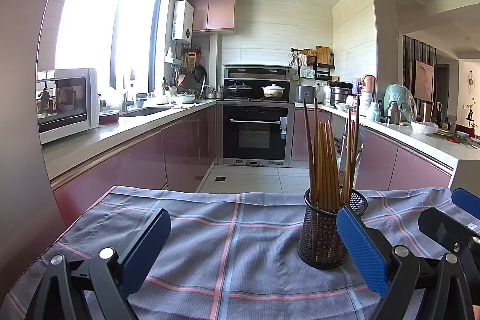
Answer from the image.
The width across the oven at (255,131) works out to 2.7 ft.
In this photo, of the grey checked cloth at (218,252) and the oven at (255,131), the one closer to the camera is the grey checked cloth.
